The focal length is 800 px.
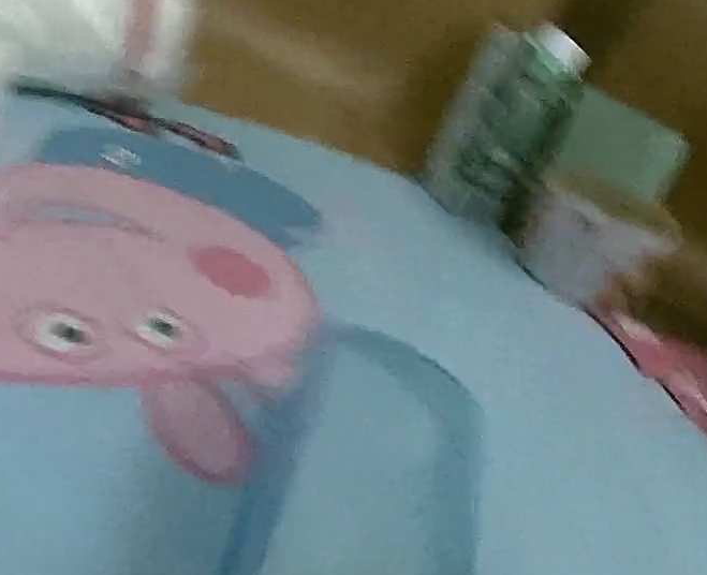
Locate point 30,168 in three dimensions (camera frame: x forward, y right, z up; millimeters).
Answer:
(289, -123, 49)

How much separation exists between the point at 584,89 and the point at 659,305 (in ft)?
0.48

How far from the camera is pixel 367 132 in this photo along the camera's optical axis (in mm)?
524

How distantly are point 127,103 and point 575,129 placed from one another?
27.7 cm

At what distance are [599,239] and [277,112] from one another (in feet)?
0.71

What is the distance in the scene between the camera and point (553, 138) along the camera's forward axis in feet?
1.62

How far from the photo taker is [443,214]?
463mm

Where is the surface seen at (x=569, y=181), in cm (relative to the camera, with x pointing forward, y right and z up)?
(43.6, 12.0, 6.1)

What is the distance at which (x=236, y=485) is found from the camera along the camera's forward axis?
19.4 centimetres

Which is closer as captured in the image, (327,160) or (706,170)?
(327,160)

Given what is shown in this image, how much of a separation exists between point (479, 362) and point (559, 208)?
145mm

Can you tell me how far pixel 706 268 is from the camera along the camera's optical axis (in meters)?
0.61

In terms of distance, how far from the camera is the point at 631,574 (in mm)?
233

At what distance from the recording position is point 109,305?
0.772ft

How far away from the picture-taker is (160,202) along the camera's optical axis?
0.31 m

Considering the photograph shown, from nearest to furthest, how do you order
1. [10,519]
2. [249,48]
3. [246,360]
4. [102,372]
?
[10,519], [102,372], [246,360], [249,48]

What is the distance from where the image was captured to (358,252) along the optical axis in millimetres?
351

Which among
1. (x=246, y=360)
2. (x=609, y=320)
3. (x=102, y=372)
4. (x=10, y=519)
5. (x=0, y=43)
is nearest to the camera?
(x=10, y=519)

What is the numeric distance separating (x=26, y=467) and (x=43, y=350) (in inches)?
1.75

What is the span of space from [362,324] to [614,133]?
0.28 meters

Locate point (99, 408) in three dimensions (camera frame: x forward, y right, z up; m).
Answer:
(0.195, -0.065, -0.029)

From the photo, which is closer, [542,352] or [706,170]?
[542,352]

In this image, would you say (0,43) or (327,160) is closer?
(0,43)
